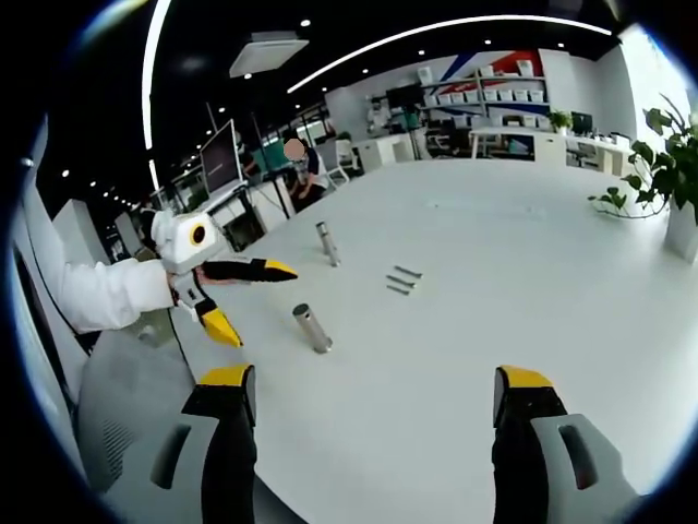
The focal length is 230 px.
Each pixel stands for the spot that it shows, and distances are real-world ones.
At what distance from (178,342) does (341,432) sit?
0.394 meters

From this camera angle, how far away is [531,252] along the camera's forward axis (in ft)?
0.977

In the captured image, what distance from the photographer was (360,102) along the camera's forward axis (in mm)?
4565

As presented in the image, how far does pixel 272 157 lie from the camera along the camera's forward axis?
5.602ft

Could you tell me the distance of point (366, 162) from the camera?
3.296 m

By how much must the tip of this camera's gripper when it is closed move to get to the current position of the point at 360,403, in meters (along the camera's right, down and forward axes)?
(-0.006, 0.068, 0.071)

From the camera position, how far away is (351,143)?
138.43 inches

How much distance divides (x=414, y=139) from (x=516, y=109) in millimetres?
2354

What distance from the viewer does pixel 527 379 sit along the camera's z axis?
76 millimetres

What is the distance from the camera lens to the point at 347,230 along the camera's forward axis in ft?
1.759

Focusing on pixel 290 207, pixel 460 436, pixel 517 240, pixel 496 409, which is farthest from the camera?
pixel 290 207

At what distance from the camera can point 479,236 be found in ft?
1.229

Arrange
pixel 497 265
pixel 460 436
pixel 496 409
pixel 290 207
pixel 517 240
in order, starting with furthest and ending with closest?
pixel 290 207, pixel 517 240, pixel 497 265, pixel 460 436, pixel 496 409

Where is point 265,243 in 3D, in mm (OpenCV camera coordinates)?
(-280, -68, 626)

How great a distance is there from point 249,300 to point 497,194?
626 millimetres

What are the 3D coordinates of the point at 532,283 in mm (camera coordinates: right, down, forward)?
(227, 21, 251)

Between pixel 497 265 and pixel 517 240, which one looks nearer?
pixel 497 265

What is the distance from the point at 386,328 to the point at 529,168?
0.836 meters

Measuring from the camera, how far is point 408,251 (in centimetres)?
39.5

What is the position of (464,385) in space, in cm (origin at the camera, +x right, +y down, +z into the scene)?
(9.4, 11.0, 18.1)

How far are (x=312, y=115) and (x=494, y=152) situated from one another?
416.8cm

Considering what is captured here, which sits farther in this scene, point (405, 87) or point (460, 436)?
point (405, 87)

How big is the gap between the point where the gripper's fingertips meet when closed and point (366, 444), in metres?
0.097

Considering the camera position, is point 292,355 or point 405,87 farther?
point 405,87

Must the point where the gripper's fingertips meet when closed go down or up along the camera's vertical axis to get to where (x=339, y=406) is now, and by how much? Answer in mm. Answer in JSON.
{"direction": "down", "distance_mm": 74}

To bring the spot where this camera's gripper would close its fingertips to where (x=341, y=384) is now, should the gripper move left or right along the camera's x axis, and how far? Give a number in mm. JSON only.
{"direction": "left", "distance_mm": 26}

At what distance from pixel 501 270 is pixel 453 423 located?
22.3 centimetres
